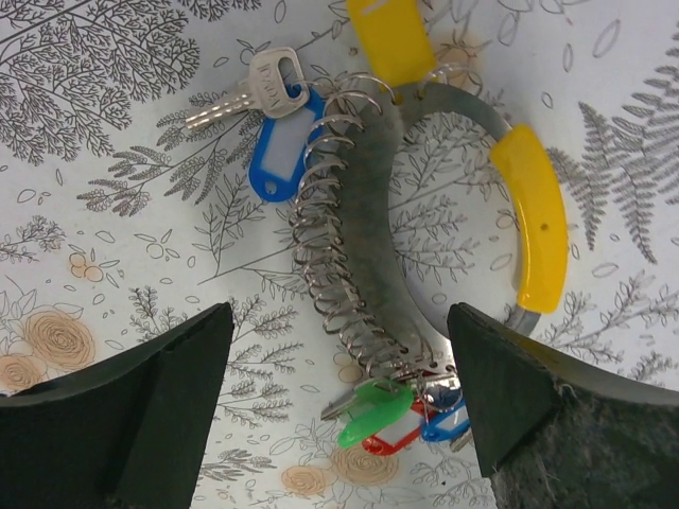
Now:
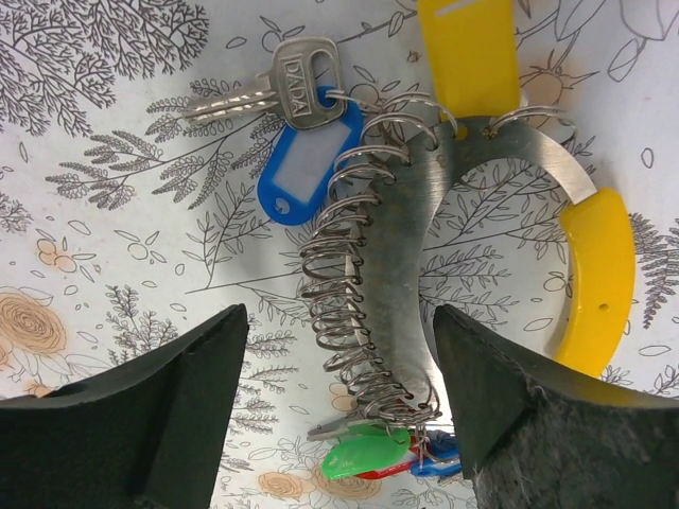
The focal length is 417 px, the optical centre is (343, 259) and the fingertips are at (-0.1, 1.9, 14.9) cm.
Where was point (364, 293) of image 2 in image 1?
[347, 252]
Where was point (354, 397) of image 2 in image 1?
[356, 361]
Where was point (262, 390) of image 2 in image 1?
[274, 373]
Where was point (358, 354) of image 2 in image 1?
[352, 315]
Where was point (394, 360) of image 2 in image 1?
[384, 314]
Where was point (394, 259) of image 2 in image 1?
[366, 215]
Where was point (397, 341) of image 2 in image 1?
[383, 295]
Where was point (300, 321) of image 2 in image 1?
[299, 295]
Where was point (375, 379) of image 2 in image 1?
[370, 336]
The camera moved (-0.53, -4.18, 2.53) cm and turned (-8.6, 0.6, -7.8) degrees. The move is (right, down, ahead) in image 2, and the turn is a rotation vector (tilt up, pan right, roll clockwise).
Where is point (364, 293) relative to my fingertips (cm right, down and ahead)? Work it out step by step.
In image 1: (347, 252)
Lens distortion: small
Without the rotation = (347, 252) rotated by (8.6, -0.6, 7.8) degrees = (348, 189)
Shift in y = 189 - 293 = -104 px
Pixels from centre = 189 - 259 = -70 px
Depth = (focal length × move down - pixels from centre × move ahead) / shift = (417 × (-4.18) - (-70) × 2.53) / (-104) = (-1743.06 - (-177.1)) / (-104) = -1565.96 / (-104) = 15.1 cm
Right of the camera = (x - centre x) × depth / focal length = (364 - 343) × 15.1 / 417 = 0.8 cm
Down from the camera = (y - centre y) × depth / focal length = (293 - 259) × 15.1 / 417 = 1.2 cm
From the fingertips = (right, down, depth) - fingertips = (0.8, 1.2, 15.1) - (-0.1, 1.9, 14.9) = (0.9, -0.7, 0.2) cm
Between the fingers? maybe
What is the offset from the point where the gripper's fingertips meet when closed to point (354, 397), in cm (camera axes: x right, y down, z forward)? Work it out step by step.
In image 1: (356, 361)
Lens distortion: small
Without the rotation = (356, 361) rotated by (8.6, -0.6, 7.8) degrees = (342, 297)
Shift in y = 297 - 397 = -100 px
Pixels from centre = 297 - 259 = 38 px
Depth = (focal length × move down - pixels from centre × move ahead) / shift = (417 × (-4.18) - 38 × 2.53) / (-100) = (-1743.06 - 96.14) / (-100) = -1839.2 / (-100) = 18.4 cm
Right of the camera = (x - centre x) × depth / focal length = (354 - 343) × 18.4 / 417 = 0.5 cm
Down from the camera = (y - centre y) × depth / focal length = (397 - 259) × 18.4 / 417 = 6.1 cm
From the fingertips = (right, down, depth) - fingertips = (0.5, 6.1, 18.4) - (-0.1, 1.9, 14.9) = (0.6, 4.2, 3.5) cm
Between the fingers? no
